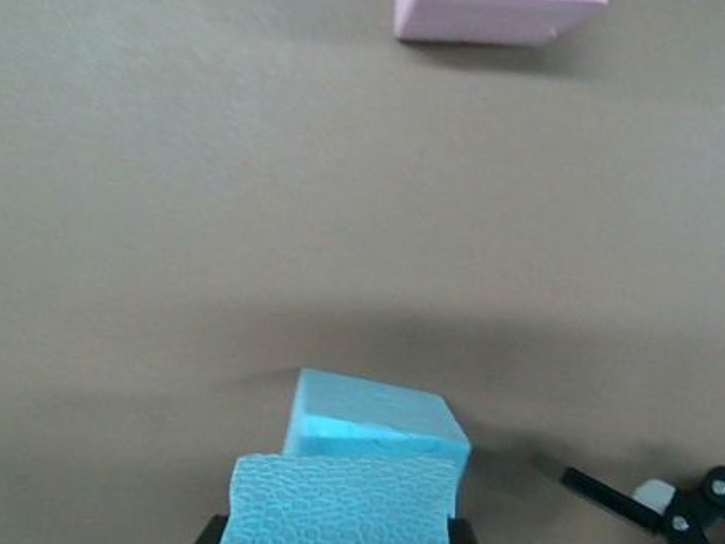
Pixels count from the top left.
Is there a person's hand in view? No, there is no person's hand in view.
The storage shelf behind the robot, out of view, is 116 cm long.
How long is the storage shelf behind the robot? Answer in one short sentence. The storage shelf is 116 cm long.
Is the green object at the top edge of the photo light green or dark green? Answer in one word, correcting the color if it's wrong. Pink
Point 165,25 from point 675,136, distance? Approximately 214 millimetres.
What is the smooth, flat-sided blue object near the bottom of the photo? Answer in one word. Block
